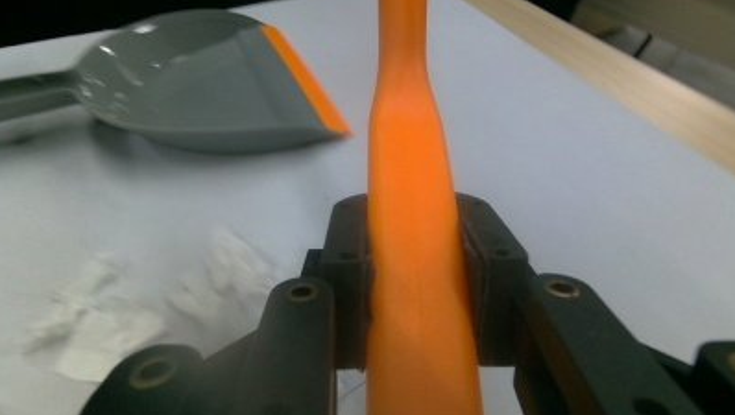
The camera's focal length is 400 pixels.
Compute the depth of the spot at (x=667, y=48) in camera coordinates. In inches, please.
60.3
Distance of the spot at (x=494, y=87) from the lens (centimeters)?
29.7
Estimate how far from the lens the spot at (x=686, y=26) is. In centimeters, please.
111.4
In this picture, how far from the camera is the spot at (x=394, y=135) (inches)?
3.6
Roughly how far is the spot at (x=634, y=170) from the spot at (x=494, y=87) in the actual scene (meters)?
0.112
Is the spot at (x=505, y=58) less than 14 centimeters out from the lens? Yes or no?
No.
